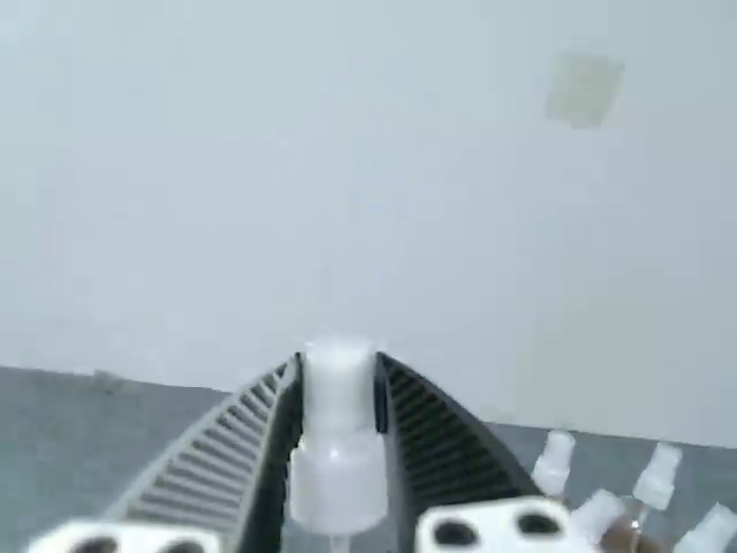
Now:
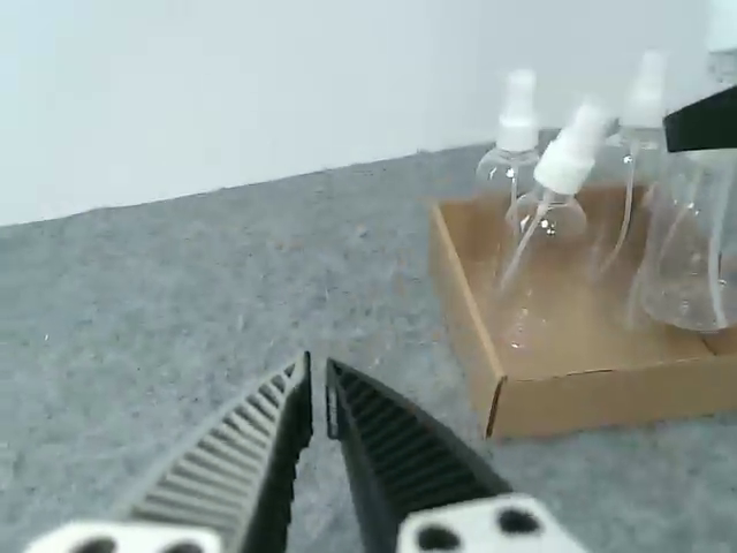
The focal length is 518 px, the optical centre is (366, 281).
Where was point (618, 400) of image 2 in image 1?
out of view
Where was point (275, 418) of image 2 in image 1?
on the gripper
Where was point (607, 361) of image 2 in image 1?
out of view
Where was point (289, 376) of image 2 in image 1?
on the gripper
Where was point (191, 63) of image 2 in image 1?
[318, 306]
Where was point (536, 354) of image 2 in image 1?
out of view
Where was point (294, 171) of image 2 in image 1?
hidden
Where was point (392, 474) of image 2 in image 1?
on the gripper
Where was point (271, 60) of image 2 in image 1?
[377, 318]
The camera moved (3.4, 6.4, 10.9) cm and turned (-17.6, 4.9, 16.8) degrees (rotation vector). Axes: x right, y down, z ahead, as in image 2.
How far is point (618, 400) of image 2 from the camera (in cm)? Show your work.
Match in image 1: out of view, so can't triangulate
Estimated depth ≈ 27.3 cm
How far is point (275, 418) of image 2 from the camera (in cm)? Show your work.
Match in image 1: it moves with the camera, so can't triangulate
Estimated depth ≈ 10.1 cm
